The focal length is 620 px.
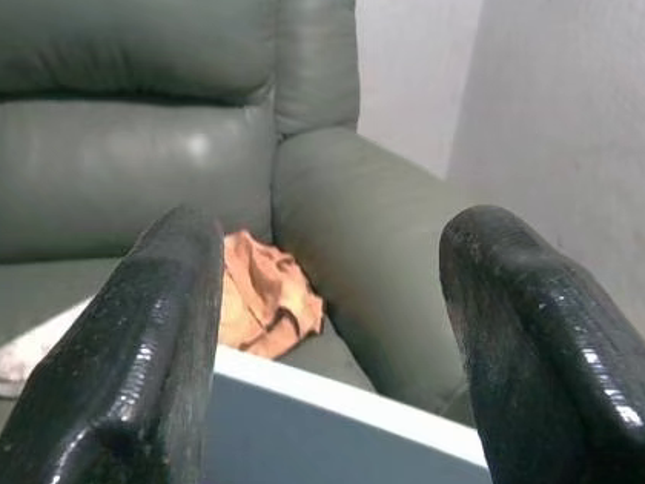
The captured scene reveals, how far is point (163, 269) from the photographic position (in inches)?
2.91

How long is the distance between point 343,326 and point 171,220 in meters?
0.74

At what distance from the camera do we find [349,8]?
1102mm

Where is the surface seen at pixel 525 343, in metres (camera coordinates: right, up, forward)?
(0.022, -0.011, 0.072)

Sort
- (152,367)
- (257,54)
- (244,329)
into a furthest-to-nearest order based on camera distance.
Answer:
(257,54) → (244,329) → (152,367)

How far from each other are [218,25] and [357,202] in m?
0.35

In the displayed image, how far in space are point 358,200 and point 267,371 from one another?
49.0 centimetres

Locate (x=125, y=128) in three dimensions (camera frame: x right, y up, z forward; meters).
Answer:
(-0.308, 0.177, 0.945)

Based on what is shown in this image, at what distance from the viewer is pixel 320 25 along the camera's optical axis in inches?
41.67

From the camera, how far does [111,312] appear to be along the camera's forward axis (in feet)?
0.22

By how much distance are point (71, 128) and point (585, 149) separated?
85.7cm

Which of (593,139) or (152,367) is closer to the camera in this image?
(152,367)

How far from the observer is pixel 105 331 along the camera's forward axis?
0.06 m

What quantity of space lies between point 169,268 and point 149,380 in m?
0.02

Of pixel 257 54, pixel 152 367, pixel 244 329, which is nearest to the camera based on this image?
pixel 152 367

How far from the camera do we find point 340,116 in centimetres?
108.9

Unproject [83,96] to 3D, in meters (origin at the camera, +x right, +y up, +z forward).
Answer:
(-0.375, 0.229, 0.943)

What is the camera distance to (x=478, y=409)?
9.1cm

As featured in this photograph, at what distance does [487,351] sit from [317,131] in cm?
99.9

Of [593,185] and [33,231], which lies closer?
[33,231]

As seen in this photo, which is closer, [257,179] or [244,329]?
[244,329]

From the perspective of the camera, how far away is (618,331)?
0.07 meters

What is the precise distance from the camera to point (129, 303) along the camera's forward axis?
0.07 meters
